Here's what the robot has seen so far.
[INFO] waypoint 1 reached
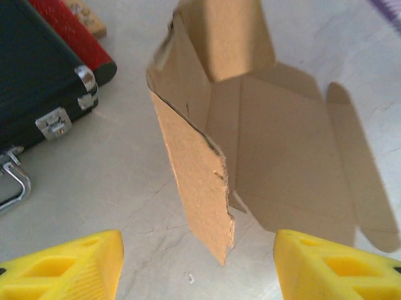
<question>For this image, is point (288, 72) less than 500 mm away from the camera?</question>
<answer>yes</answer>
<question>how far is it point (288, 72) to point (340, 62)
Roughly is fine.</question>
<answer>117 mm</answer>
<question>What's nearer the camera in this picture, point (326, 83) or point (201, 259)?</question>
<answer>point (201, 259)</answer>
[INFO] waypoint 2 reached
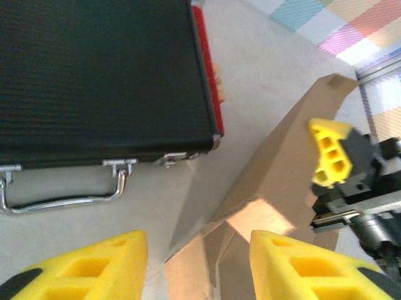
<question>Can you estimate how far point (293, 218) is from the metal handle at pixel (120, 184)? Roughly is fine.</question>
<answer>161 mm</answer>
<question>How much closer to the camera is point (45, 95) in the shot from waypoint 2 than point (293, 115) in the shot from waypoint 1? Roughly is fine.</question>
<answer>157 mm</answer>
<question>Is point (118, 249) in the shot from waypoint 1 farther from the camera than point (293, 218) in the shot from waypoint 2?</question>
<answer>no</answer>
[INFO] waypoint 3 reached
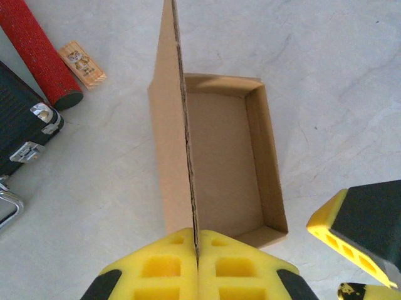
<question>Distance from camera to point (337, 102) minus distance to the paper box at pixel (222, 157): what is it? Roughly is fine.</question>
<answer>57 mm</answer>
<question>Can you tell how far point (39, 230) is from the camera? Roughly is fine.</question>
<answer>289 mm</answer>
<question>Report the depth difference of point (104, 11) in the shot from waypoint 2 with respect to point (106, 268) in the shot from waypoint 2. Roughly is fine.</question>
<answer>164 mm</answer>
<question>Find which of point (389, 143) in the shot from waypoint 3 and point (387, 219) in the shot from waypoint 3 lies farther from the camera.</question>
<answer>point (389, 143) in the shot from waypoint 3</answer>
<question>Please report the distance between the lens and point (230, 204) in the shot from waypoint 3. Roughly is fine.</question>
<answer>322 mm</answer>
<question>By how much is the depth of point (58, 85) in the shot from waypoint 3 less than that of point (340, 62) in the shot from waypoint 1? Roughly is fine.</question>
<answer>131 mm</answer>
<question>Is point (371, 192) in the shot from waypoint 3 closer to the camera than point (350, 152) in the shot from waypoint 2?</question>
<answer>yes</answer>
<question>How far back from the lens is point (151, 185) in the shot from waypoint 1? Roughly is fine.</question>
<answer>262 mm</answer>
